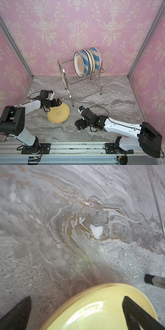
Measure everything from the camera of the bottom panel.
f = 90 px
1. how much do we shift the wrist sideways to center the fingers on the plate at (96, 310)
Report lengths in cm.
right: 2.7 centimeters
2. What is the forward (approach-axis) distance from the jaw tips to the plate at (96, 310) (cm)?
1.5 centimeters
